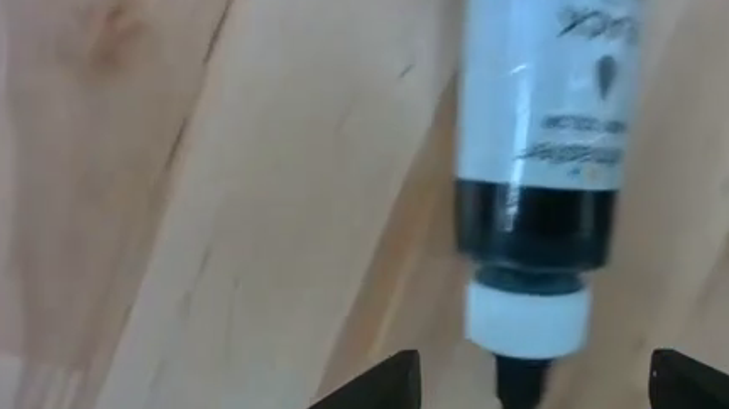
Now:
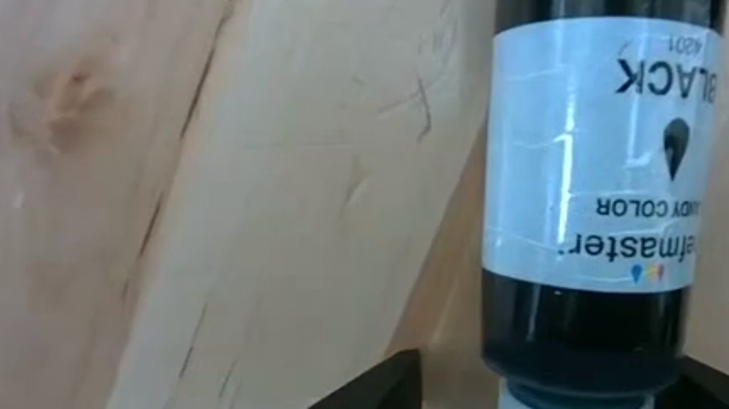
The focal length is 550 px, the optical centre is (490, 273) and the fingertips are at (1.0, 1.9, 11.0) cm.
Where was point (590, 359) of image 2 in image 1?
[539, 241]
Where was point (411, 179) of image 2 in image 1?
[394, 112]
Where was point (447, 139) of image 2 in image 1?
[423, 79]
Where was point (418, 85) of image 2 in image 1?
[400, 34]
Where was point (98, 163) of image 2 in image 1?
[132, 85]
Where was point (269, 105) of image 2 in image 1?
[279, 40]
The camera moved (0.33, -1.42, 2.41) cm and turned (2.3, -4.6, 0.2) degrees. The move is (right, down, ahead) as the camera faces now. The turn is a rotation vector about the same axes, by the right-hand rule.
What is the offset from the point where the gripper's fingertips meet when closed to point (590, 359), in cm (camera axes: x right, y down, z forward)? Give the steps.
Same point in image 1: (539, 241)
Lens distortion: small
Without the rotation = (539, 241) rotated by (-2.3, 4.6, -0.2) degrees = (584, 263)
Parallax in y = 263 - 359 = -96 px
Pixels from centre = 263 - 273 = -10 px
Depth = (focal length · move down - pixels from centre · move ahead) / parallax = (550 · (-1.42) - (-10) · 2.41) / (-96) = (-781 - (-24.1)) / (-96) = -756.9 / (-96) = 7.9 cm
Right of the camera = (x - centre x) · depth / focal length = (590 - 490) · 7.9 / 550 = 1.4 cm
Down from the camera = (y - centre y) · depth / focal length = (359 - 273) · 7.9 / 550 = 1.2 cm
Offset = (right, down, depth) - fingertips = (1.4, 1.2, 7.9) - (1.0, 1.9, 11.0) = (0.4, -0.7, -3.1) cm
If I closed now, would that point be between the fingertips? maybe
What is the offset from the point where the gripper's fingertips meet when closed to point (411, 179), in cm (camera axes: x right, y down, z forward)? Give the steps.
Same point in image 1: (394, 112)
Lens distortion: small
Without the rotation = (394, 112) rotated by (-2.3, 4.6, -0.2) degrees = (439, 138)
Parallax in y = 138 - 179 = -41 px
Pixels from centre = 138 - 273 = -135 px
Depth = (focal length · move down - pixels from centre · move ahead) / parallax = (550 · (-1.42) - (-135) · 2.41) / (-41) = (-781 - (-325.35)) / (-41) = -455.65 / (-41) = 11.1 cm
Right of the camera = (x - centre x) · depth / focal length = (411 - 490) · 11.1 / 550 = -1.6 cm
Down from the camera = (y - centre y) · depth / focal length = (179 - 273) · 11.1 / 550 = -1.9 cm
Offset = (right, down, depth) - fingertips = (-1.6, -1.9, 11.1) - (1.0, 1.9, 11.0) = (-2.6, -3.8, 0.1) cm
If I closed now, would that point be between the fingertips? no
